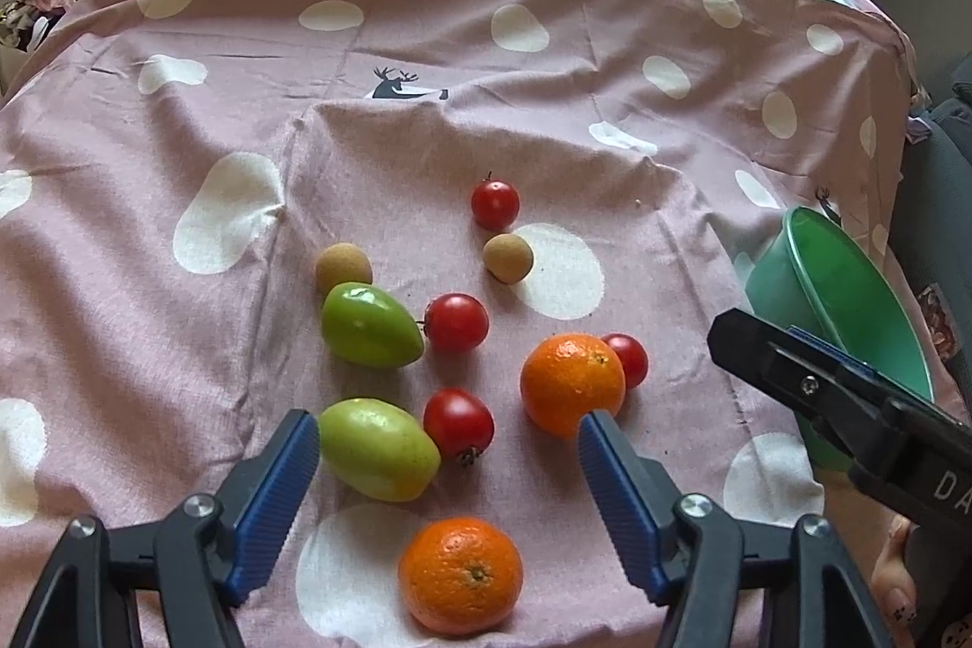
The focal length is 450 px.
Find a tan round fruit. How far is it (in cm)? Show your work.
Position in the image: (508, 255)
Opposite edges: (490, 239), (526, 275)
Apparent size = sqrt((526 - 490)**2 + (275 - 239)**2) = 51 px
True size ~ 2.7 cm
Depth = focal length * true size / apparent size = 450 * 2.7 / 51 = 23.8 cm
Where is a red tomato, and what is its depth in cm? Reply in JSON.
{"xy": [624, 340], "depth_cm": 20.7}
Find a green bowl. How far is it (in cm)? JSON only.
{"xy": [821, 275], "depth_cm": 29.5}
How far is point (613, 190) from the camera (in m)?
0.292
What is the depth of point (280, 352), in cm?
17.5
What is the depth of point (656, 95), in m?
0.432
